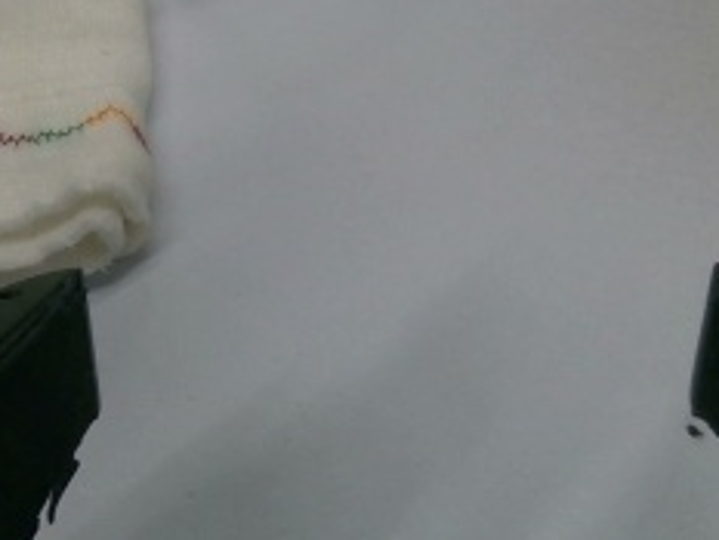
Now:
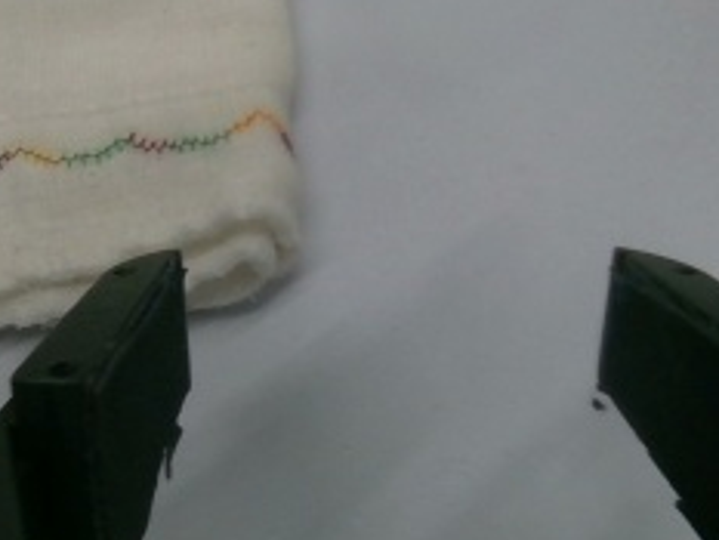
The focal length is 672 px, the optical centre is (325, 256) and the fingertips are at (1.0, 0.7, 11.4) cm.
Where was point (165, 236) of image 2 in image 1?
[17, 212]
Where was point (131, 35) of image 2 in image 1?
out of view
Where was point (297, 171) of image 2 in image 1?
[147, 156]
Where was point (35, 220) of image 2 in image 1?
out of view
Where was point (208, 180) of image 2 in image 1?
[60, 165]
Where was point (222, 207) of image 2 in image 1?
[70, 184]
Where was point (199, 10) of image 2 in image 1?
[59, 24]
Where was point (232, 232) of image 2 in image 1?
[81, 207]
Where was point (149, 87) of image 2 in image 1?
[9, 90]
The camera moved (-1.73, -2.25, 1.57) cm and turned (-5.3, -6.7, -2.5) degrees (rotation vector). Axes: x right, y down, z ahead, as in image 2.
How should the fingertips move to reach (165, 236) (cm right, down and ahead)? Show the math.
Match in image 1: (17, 212)
Lens distortion: small
Corrected for the turn = (17, 212) rotated by (5.3, 6.7, 2.5) degrees = (108, 141)
Parallax in y = 141 − 236 = -95 px
Pixels from centre = 141 − 256 = -115 px
Depth = (focal length × move down − pixels from centre × move ahead) ÷ parallax = (672 × (-2.25) − (-115) × 1.57) ÷ (-95) = (-1512 − (-180.55)) ÷ (-95) = -1331.45 ÷ (-95) = 14.0 cm
Right of the camera = (x − centre x) × depth ÷ focal length = (165 − 325) × 14.0 ÷ 672 = -3.3 cm
Down from the camera = (y − centre y) × depth ÷ focal length = (236 − 256) × 14.0 ÷ 672 = -0.4 cm
From the fingertips = (right, down, depth) − fingertips = (-3.3, -0.4, 14.0) − (1.0, 0.7, 11.4) = (-4.3, -1.1, 2.6) cm
Between the fingers? no
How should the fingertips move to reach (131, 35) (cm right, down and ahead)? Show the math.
Match in image 1: out of view, so can't triangulate
Depth by eye ≈ 17.9 cm
Right of the camera = (x − centre x) × depth ÷ focal length = (131 − 325) × 17.9 ÷ 672 = -5.2 cm
Down from the camera = (y − centre y) × depth ÷ focal length = (35 − 256) × 17.9 ÷ 672 = -5.9 cm
From the fingertips = (right, down, depth) − fingertips = (-5.2, -5.9, 17.9) − (1.0, 0.7, 11.4) = (-6.2, -6.6, 6.5) cm
Between the fingers? no
